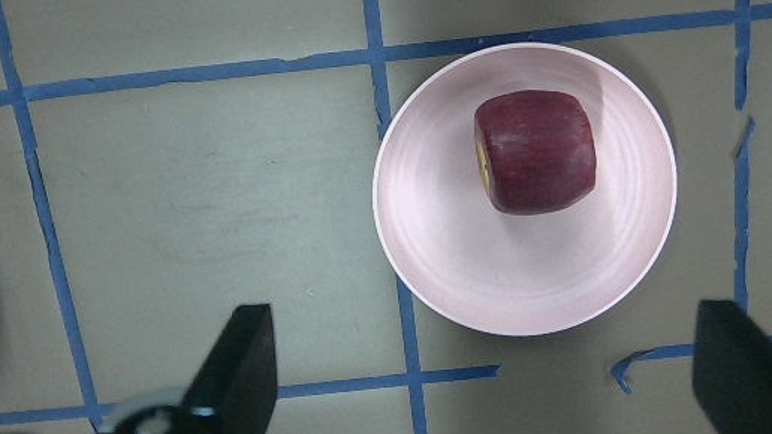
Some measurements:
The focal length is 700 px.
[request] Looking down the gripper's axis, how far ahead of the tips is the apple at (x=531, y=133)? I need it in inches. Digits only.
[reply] 9.7
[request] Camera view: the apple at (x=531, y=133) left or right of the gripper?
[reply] right
